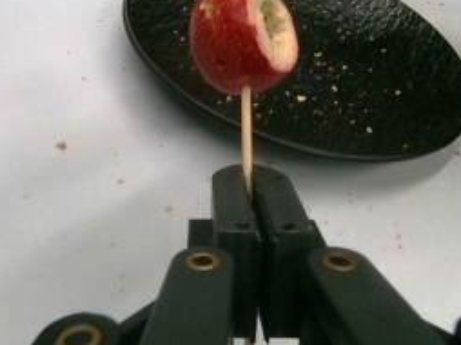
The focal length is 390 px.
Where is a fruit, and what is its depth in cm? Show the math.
Pixel: (244, 44)
Edges: (193, 51), (291, 19)
Size in pixels = √((291 − 193)² + (51 − 19)²) = 103 px
Real size ≈ 2.3 cm
Depth = focal length × real size ÷ size in pixels = 390 × 2.3 ÷ 103 = 8.7 cm
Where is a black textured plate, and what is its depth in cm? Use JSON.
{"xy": [372, 100], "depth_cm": 22.0}
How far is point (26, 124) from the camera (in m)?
0.18
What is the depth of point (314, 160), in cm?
19.7
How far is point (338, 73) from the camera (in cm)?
23.4
